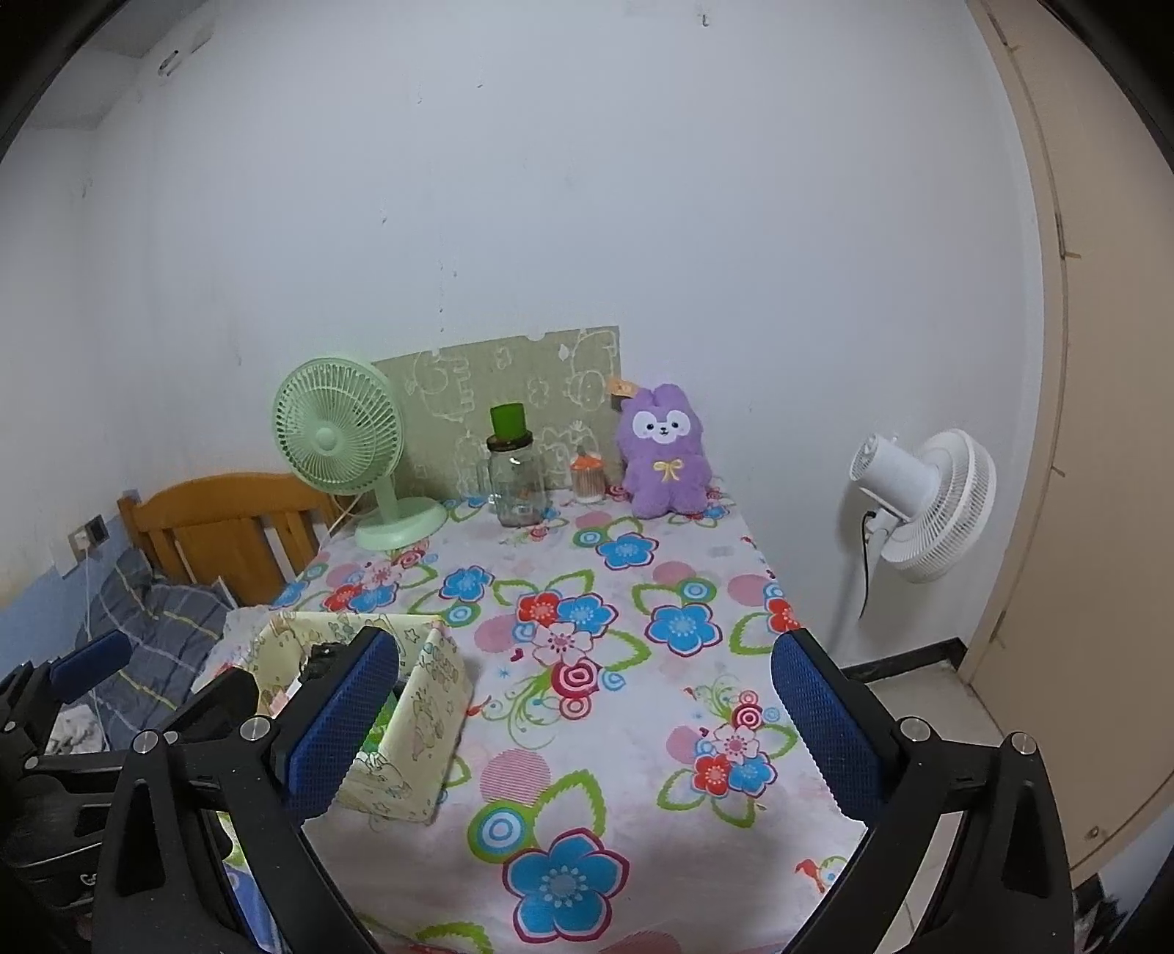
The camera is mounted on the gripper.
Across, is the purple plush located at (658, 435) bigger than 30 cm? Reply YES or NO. NO
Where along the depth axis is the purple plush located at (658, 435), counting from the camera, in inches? Roughly 27.0 in.
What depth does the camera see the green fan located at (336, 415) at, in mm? 554 mm from the camera.
